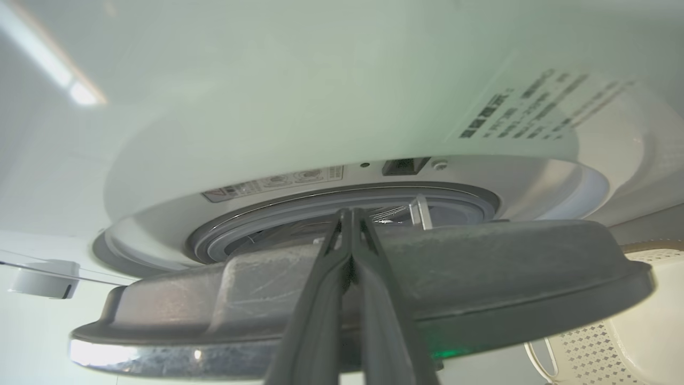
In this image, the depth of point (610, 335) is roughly 39.8 cm.
